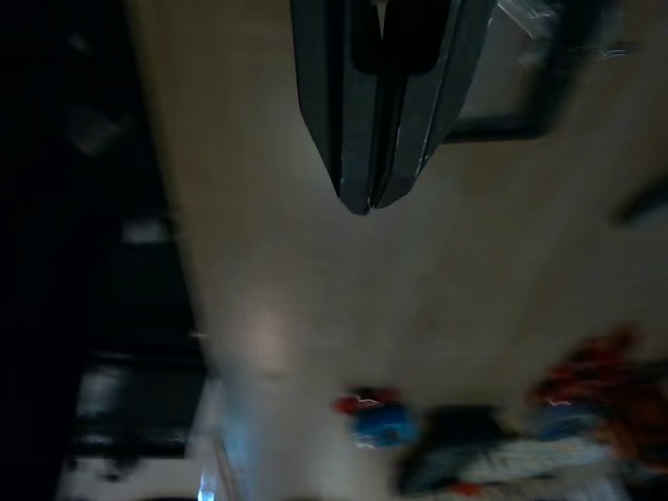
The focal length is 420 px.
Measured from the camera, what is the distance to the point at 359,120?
0.07 meters

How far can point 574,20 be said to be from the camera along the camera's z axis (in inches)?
6.11

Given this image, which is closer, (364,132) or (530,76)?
(364,132)

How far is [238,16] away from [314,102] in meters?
0.10

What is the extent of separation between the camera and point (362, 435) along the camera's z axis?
384 mm

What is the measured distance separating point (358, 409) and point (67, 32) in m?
0.36

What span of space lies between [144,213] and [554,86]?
19.8 centimetres

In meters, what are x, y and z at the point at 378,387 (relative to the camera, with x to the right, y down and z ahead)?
(0.039, 0.118, 0.374)

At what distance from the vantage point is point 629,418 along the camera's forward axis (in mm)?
410

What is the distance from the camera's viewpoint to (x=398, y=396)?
1.286ft

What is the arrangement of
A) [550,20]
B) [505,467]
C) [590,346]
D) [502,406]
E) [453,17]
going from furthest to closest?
[505,467], [502,406], [590,346], [550,20], [453,17]

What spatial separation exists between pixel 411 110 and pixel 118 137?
148mm

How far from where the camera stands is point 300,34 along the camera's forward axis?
6.5 centimetres

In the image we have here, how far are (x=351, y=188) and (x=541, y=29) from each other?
0.13 metres

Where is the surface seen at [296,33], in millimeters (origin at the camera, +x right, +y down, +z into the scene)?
(-6, -36, 66)

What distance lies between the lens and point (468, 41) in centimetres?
6.3

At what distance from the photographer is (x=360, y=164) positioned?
81mm

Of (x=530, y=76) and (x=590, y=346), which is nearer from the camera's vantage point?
(x=530, y=76)

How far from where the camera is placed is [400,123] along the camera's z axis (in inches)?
2.82

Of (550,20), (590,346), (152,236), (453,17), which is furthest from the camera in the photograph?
(590,346)

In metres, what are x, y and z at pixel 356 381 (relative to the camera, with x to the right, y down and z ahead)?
(0.019, 0.109, 0.363)

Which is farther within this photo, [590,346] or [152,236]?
[590,346]

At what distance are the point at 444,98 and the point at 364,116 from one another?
0.045 feet
